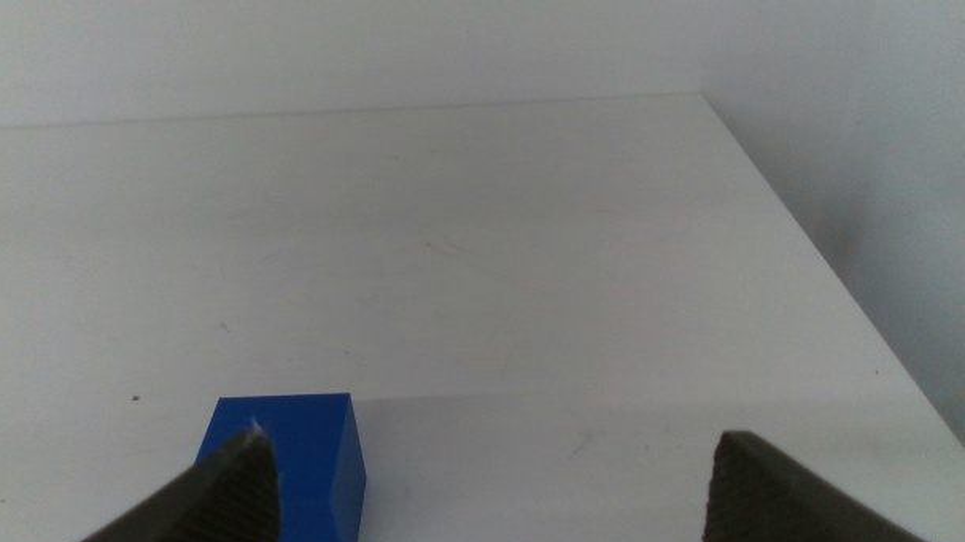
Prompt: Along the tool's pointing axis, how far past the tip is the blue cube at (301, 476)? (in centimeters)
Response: 11.1

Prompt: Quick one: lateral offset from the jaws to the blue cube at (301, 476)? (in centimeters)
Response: left by 6.1

